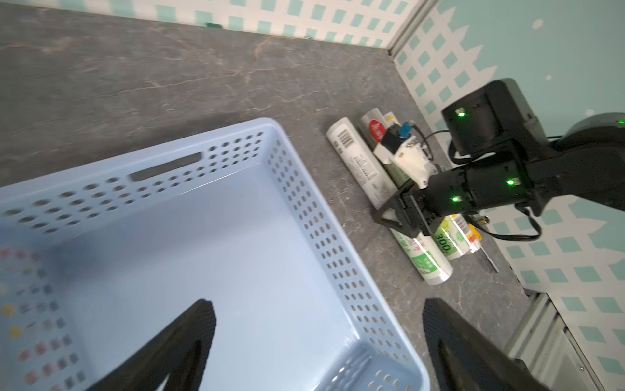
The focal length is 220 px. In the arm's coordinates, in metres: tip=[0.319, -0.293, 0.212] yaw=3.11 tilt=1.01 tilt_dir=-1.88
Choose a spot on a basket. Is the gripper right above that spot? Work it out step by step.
Basket: at (200, 216)
Going straight down, the gripper lands at: (248, 312)
Gap right in the image: about -0.072 m
Gap up in the image: about 0.099 m
Image right, in the arm's axes = (cos(yaw), sin(yaw)) = (cos(3.11), sin(3.11)) = (-1.000, 0.032)
Image up, in the arm's axes = (-sin(yaw), cos(yaw)) = (-0.032, -1.000)
Move = gap right * image right + gap up * image up = -0.072 * (-1.000, 0.032) + 0.099 * (-0.032, -1.000) = (0.069, -0.101) m
Goal = tip + move = (0.319, -0.293) + (0.069, -0.101) = (0.388, -0.394) m
Distance to move = sqrt(0.069^2 + (-0.101)^2) = 0.122 m
Lined up (within 0.02 m)? 0.122 >= 0.02, so no
